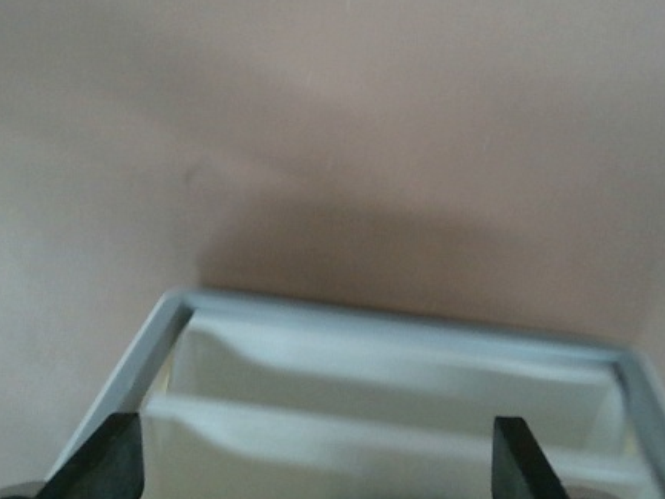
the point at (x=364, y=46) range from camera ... 27.8 centimetres
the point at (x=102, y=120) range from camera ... 32.3 centimetres
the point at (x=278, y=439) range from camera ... 29.5 centimetres
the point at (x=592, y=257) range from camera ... 31.6 centimetres
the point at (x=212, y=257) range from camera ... 35.9 centimetres
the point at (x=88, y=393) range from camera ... 44.3 centimetres
